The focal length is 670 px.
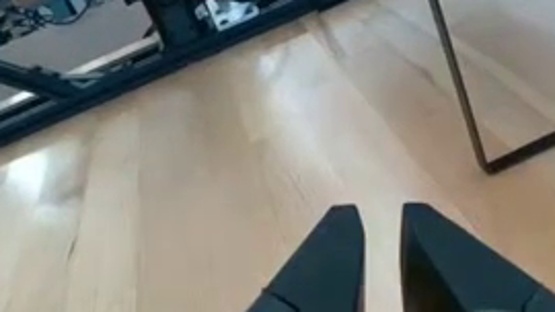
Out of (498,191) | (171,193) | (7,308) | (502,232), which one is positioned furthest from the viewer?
(171,193)

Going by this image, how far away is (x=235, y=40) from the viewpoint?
0.742 meters

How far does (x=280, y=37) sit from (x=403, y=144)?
1.035 feet

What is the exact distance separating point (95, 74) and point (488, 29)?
427 mm

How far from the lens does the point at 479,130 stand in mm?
409

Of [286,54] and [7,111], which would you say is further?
[7,111]

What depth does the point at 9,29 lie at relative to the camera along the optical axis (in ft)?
6.742

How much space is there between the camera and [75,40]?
1977 mm

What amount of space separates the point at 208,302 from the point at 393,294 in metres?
0.106

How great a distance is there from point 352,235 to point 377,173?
0.328 m

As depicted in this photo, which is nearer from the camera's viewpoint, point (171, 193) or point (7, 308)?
point (7, 308)

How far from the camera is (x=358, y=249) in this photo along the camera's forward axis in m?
0.087

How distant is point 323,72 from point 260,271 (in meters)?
0.253

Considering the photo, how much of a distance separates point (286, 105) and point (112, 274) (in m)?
0.199

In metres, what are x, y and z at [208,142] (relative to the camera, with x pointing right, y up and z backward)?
(-0.055, 0.011, -0.551)

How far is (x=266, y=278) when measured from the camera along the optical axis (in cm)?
37.0

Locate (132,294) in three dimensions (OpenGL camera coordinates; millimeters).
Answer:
(-85, -82, -407)

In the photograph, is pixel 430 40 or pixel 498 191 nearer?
pixel 498 191

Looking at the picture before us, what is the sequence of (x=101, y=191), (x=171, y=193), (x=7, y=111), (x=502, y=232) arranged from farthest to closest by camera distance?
(x=7, y=111), (x=101, y=191), (x=171, y=193), (x=502, y=232)

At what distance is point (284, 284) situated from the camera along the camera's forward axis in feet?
0.251

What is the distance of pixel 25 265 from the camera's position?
19.34 inches

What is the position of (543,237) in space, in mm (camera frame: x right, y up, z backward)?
(127, -38, -313)

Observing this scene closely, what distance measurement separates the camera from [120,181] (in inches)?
21.65
